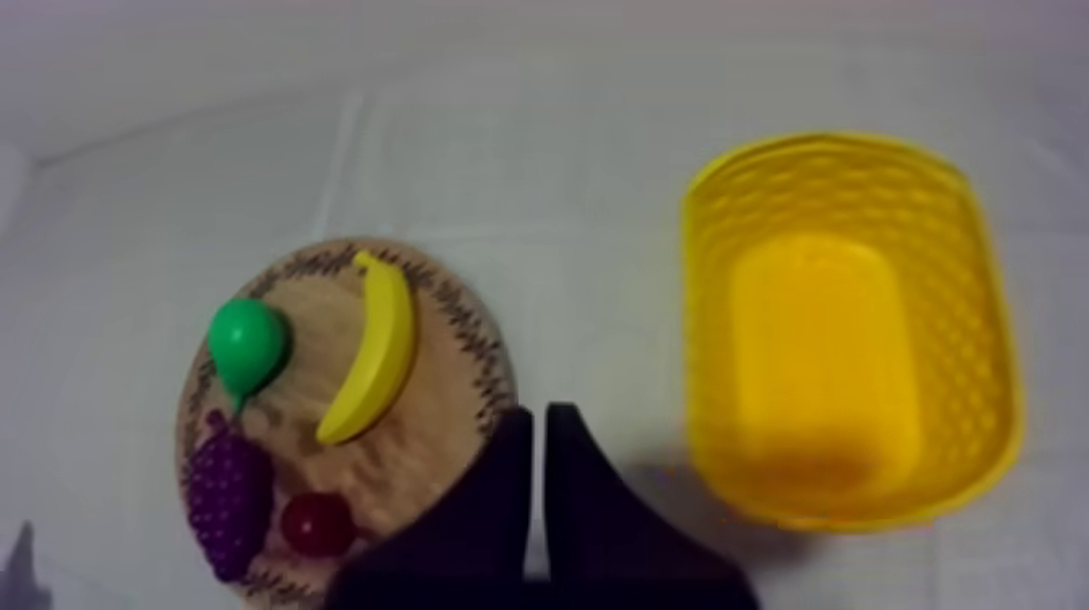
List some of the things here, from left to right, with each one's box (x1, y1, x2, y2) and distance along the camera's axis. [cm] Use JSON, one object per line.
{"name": "round wooden board", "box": [177, 238, 515, 608], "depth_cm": 42.5}
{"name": "purple toy grapes", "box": [185, 412, 274, 582], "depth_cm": 39.5}
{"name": "green toy fruit", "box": [207, 299, 290, 409], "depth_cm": 42.9}
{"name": "red toy fruit", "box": [280, 493, 357, 558], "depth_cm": 37.6}
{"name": "yellow toy banana", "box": [316, 251, 416, 445], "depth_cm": 41.3}
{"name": "yellow plastic basket", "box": [684, 133, 1023, 532], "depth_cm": 38.2}

